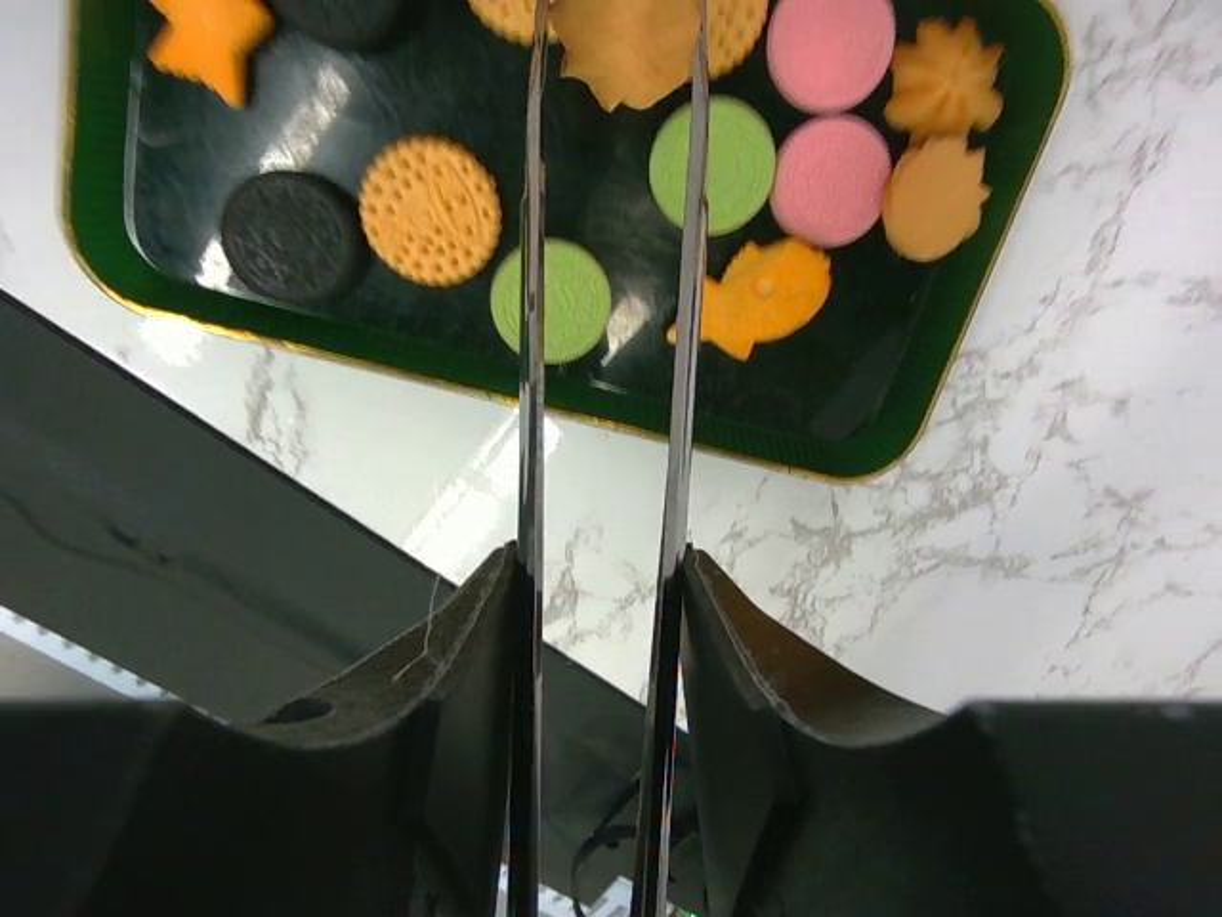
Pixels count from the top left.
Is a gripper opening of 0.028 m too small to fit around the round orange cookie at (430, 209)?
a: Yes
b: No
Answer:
a
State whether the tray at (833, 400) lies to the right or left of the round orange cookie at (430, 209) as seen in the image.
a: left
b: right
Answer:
b
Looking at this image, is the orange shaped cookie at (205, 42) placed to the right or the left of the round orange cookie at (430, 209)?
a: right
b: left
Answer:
b
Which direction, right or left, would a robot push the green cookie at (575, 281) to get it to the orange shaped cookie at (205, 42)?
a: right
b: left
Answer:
b
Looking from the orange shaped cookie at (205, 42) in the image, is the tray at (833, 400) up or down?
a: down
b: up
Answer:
a
